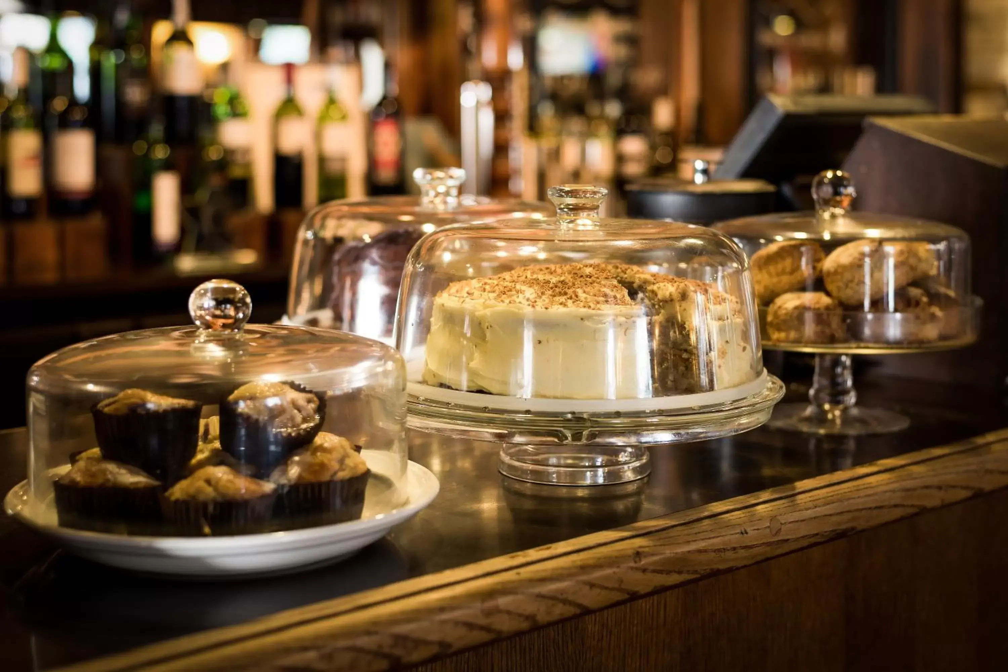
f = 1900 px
**Question:** is the chocolate brown paper cupcake liner at (218, 516) further away than 0.7 m from cam
**Answer:** yes

**Question:** need distance the glass cake stand pedestal at (588, 427) to the wine bottle at (234, 138)
[meters] A rough figure will do.
**Answer:** around 2.2 m

**Question:** Depth reading at the glass cake dome at (581, 339), in meters? A rough figure will do.
**Answer:** around 1.5 m

